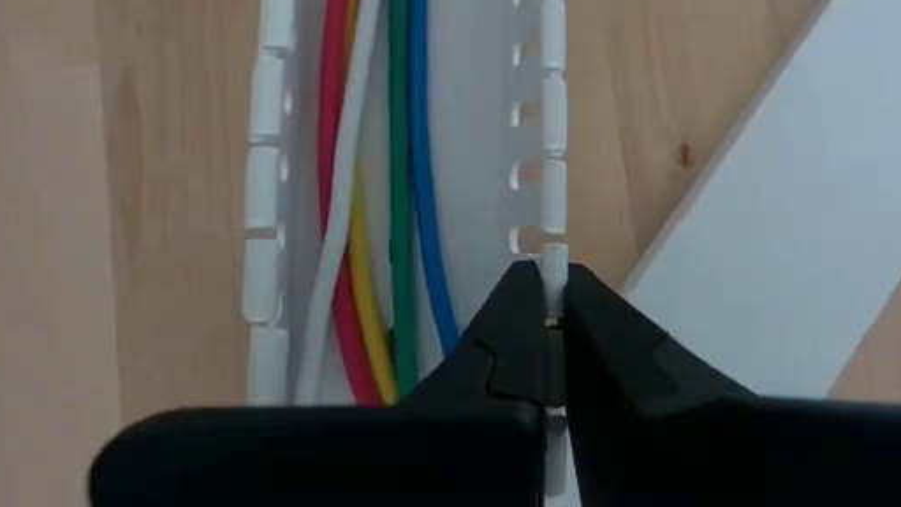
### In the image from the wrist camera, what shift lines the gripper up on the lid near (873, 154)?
Approximately 9 cm right and 1 cm up.

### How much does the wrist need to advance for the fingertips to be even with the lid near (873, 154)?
5 cm from the fingertips.

